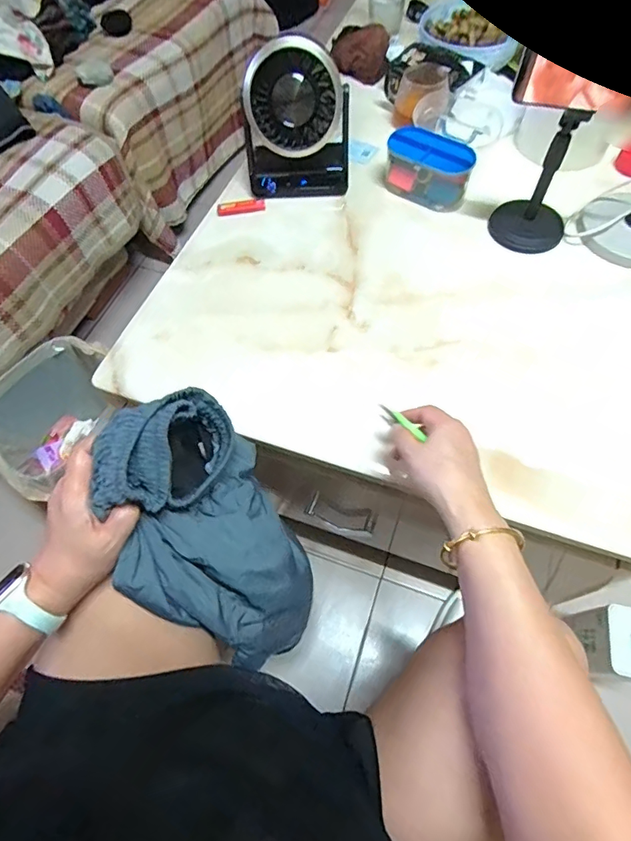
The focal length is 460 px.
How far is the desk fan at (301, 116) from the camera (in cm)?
71.4
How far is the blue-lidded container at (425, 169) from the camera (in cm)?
74.9
